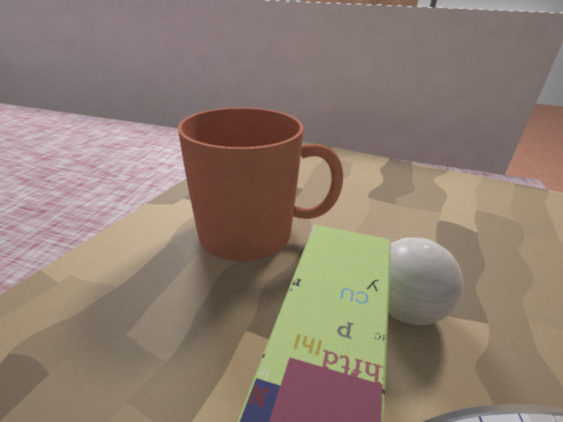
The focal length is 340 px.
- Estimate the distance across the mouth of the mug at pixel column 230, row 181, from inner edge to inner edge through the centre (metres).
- 0.09 metres
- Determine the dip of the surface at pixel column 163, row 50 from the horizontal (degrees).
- 90°
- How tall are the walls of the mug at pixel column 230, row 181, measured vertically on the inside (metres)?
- 0.10 metres
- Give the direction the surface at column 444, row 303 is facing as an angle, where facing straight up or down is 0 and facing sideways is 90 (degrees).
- 76°
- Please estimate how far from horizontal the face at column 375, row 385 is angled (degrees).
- 0°
